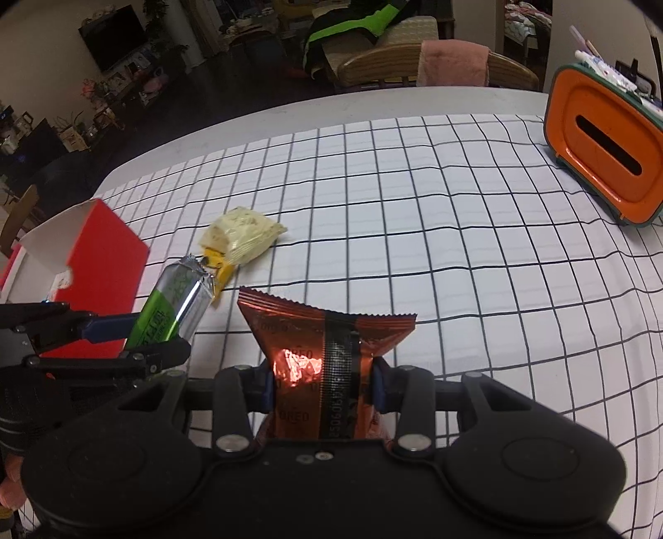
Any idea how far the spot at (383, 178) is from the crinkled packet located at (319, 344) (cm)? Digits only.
27.0
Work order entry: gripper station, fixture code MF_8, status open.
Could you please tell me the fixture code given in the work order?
MF_8
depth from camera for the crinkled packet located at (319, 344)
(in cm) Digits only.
12.0
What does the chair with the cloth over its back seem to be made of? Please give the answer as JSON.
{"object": "chair", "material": "wood"}
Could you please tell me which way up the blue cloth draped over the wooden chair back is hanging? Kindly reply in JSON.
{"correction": "The cloth draped over the wooden chair back is pink, not blue.", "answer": "It hangs down over the chair back, but which way up it is can't be told."}
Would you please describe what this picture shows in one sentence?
A black gripper holds a shiny wrapped packet above a table with a white grid-patterned cover, with other packets, a red and white box and an orange case on the table, and a room with chairs and a television in the background.
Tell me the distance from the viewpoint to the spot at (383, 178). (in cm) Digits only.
33.7
